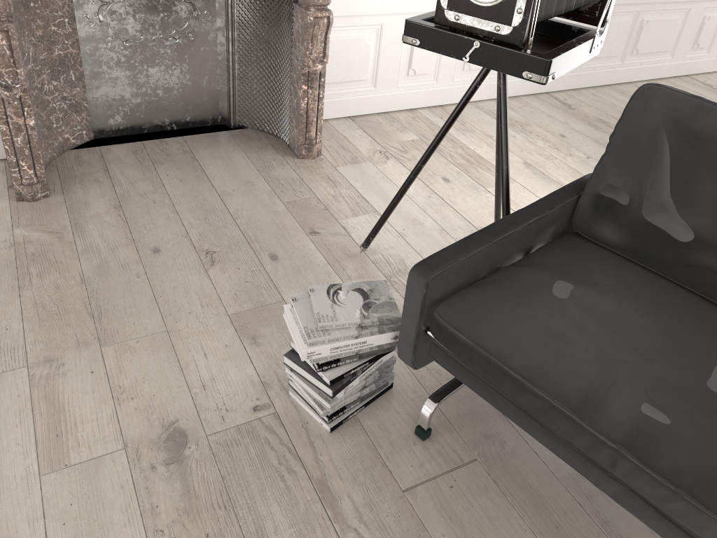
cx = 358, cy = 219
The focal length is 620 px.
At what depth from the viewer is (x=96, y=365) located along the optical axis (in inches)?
78.1

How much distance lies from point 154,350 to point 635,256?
156 cm

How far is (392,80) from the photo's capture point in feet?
12.7

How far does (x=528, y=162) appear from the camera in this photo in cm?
354

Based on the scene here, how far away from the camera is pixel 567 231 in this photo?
6.81ft

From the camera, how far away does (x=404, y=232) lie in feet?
9.20

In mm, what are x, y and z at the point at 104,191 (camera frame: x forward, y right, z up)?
(2869, -1177, 129)

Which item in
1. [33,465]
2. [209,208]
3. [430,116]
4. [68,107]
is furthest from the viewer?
[430,116]

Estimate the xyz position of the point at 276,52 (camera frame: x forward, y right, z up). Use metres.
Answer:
(3.27, -0.43, 0.88)

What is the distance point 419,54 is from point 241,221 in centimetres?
176

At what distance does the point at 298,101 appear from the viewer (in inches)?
125

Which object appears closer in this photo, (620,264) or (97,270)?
(620,264)

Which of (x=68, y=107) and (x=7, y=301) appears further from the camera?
(x=68, y=107)

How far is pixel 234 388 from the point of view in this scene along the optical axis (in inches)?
77.0

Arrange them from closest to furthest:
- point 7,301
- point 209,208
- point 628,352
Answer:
point 628,352 < point 7,301 < point 209,208

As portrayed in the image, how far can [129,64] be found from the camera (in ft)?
10.5

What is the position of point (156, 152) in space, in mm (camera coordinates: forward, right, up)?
(3238, -1057, 351)

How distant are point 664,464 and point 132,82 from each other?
2.96 meters

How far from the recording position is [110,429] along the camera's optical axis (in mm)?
1788

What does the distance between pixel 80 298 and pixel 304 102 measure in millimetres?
1468

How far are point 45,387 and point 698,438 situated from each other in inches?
69.7

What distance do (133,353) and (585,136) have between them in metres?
3.05

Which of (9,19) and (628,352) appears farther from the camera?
(9,19)
